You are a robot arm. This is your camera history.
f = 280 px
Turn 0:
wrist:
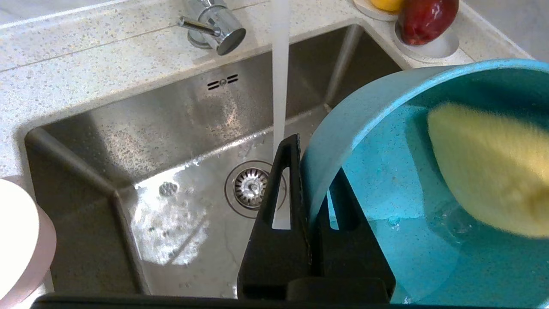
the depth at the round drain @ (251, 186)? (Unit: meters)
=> 0.543 m, roughly.
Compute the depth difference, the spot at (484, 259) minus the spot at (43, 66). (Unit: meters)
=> Approximately -0.239 m.
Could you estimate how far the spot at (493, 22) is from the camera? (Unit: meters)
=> 0.438 m or so.
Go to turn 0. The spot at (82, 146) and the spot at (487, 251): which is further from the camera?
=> I think the spot at (82, 146).
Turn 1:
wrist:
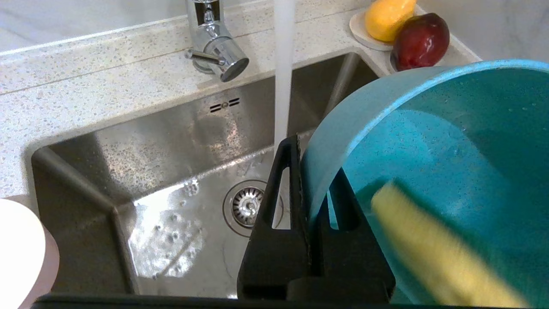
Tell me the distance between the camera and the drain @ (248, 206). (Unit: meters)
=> About 0.550 m.
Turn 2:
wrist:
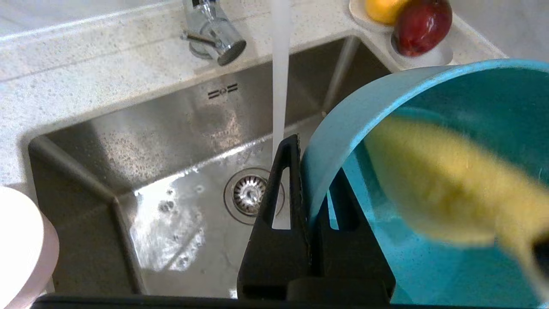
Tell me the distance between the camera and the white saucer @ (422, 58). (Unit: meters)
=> 0.456 m or so.
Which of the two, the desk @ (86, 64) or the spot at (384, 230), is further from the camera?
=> The desk @ (86, 64), by depth.
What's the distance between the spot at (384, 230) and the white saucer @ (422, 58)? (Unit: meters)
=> The distance is about 0.404 m.
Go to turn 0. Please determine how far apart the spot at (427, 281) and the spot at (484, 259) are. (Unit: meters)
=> Straight line: 0.029 m.
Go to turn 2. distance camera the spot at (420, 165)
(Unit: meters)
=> The depth is 0.151 m.
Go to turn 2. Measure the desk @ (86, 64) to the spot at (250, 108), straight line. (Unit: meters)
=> Straight line: 0.248 m.
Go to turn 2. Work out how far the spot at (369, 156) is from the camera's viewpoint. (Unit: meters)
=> It's 0.157 m away.
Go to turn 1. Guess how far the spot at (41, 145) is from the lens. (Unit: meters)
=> Approximately 0.350 m.
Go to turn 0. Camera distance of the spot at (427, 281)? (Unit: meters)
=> It's about 0.148 m away.
